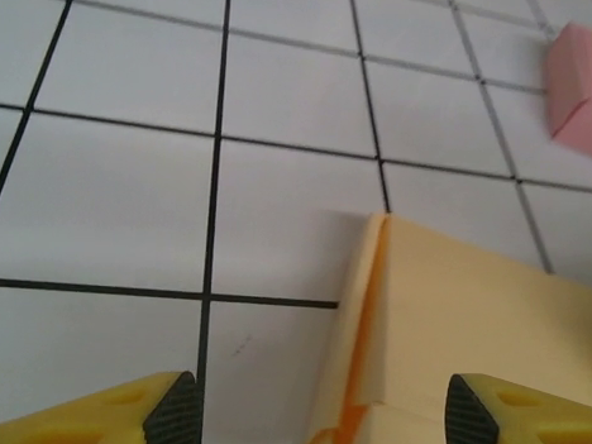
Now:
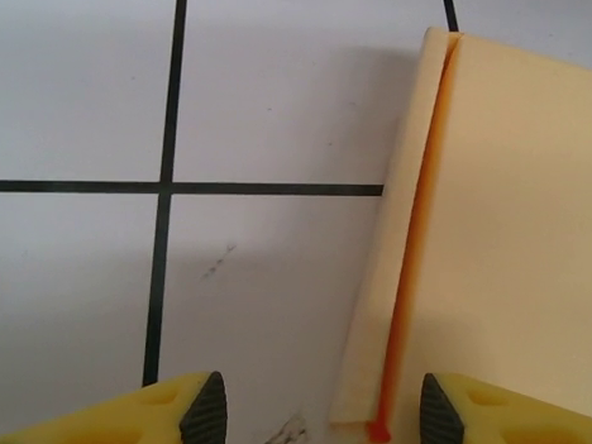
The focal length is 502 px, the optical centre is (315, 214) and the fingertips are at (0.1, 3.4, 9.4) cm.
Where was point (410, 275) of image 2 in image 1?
[363, 354]
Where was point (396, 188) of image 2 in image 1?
[353, 306]
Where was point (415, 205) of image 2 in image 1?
[365, 316]
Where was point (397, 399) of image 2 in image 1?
[360, 424]
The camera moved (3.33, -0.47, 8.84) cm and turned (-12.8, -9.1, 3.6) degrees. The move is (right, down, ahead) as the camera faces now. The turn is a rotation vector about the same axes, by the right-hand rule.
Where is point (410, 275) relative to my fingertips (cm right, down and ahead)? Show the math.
In image 1: (363, 354)
Lens distortion: small
Without the rotation = (363, 354) rotated by (12.8, 9.1, -3.6) degrees = (448, 235)
Shift in y = 235 − 275 = -40 px
Pixels from centre = 235 − 214 = 21 px
Depth = (focal length × move down − pixels from centre × move ahead) / shift = (502 × (-0.47) − 21 × 8.84) / (-40) = (-235.94 − 185.64) / (-40) = -421.58 / (-40) = 10.5 cm
Right of the camera = (x − centre x) × depth / focal length = (410 − 315) × 10.5 / 502 = 2.0 cm
Down from the camera = (y − centre y) × depth / focal length = (275 − 214) × 10.5 / 502 = 1.3 cm
Offset = (right, down, depth) − fingertips = (2.0, 1.3, 10.5) − (0.1, 3.4, 9.4) = (1.9, -2.1, 1.1) cm
Between the fingers? no
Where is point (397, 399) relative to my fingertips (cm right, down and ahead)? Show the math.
In image 1: (360, 424)
Lens distortion: small
Without the rotation = (360, 424) rotated by (12.8, 9.1, -3.6) degrees = (446, 300)
Shift in y = 300 − 399 = -99 px
Pixels from centre = 300 − 214 = 86 px
Depth = (focal length × move down − pixels from centre × move ahead) / shift = (502 × (-0.47) − 86 × 8.84) / (-99) = (-235.94 − 760.24) / (-99) = -996.18 / (-99) = 10.1 cm
Right of the camera = (x − centre x) × depth / focal length = (397 − 315) × 10.1 / 502 = 1.6 cm
Down from the camera = (y − centre y) × depth / focal length = (399 − 214) × 10.1 / 502 = 3.7 cm
Offset = (right, down, depth) − fingertips = (1.6, 3.7, 10.1) − (0.1, 3.4, 9.4) = (1.5, 0.3, 0.7) cm
Between the fingers? maybe
